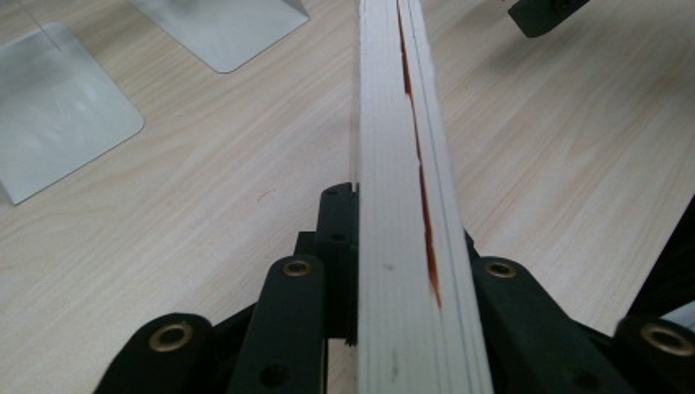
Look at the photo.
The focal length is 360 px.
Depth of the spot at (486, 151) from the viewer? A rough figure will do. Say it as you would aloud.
twenty-two centimetres
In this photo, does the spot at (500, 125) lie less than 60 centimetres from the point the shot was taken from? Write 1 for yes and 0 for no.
1
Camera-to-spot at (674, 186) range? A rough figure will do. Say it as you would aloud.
twenty-one centimetres
